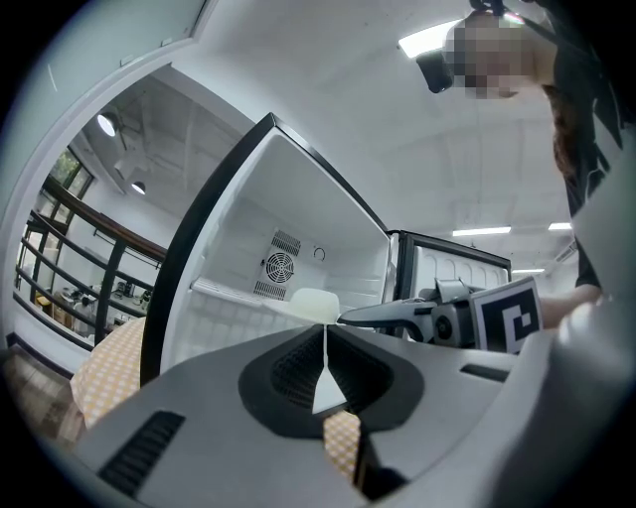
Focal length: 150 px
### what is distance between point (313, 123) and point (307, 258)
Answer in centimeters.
It comes to 199.3 centimeters.

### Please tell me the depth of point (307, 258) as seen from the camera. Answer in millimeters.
I'd estimate 454 millimeters.

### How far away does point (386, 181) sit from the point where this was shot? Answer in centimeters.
That's 273.7 centimeters.

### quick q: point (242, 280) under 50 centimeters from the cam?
yep

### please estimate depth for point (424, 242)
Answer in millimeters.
343 millimeters.

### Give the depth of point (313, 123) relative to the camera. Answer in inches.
61.1 inches, roughly.

